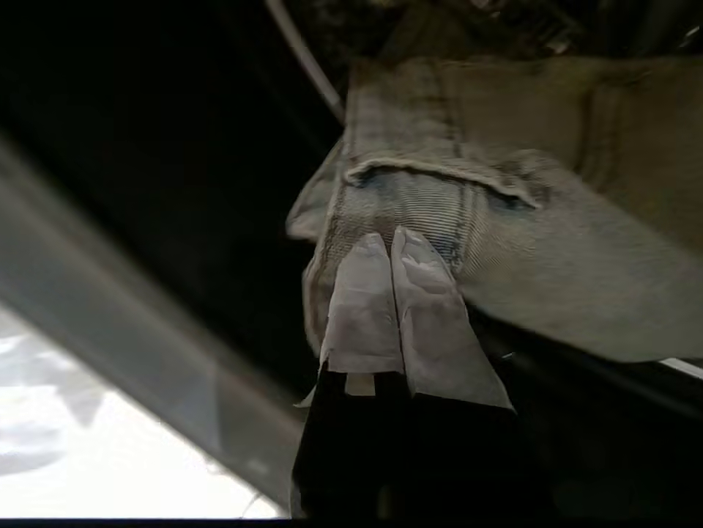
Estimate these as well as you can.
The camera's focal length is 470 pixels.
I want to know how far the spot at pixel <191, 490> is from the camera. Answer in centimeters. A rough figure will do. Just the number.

48

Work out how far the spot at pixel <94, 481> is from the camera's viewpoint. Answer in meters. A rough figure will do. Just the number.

0.47

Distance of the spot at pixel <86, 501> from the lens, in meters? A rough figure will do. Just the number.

0.46

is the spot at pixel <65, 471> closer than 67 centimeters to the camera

Yes.

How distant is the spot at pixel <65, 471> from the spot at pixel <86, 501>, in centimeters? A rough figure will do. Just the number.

4

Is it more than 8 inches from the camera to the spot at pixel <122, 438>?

Yes.

